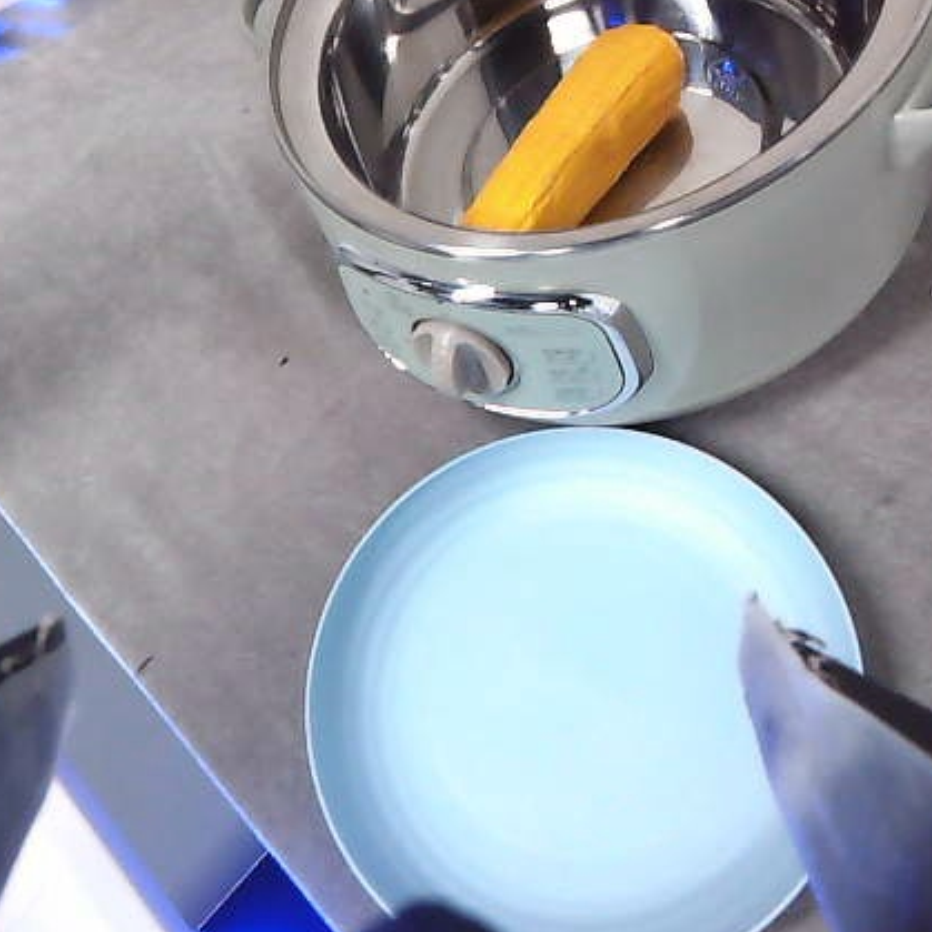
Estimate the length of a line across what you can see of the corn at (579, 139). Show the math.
Physical size ≈ 4.2 cm
Edges: (540, 106), (620, 174)
Apparent size = sqrt((620 - 540)^2 + (174 - 106)^2) = 105 px
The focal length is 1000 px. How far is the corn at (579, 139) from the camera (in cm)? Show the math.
Depth = focal length * physical size / apparent size = 1000 * 4.2 / 105 = 40.0 cm
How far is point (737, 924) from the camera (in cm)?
31.4
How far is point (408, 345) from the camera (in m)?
0.377
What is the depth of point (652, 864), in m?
0.342
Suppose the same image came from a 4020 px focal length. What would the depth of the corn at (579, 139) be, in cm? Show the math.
Depth = focal length * physical size / apparent size = 4020 * 4.2 / 105 = 160.8 cm
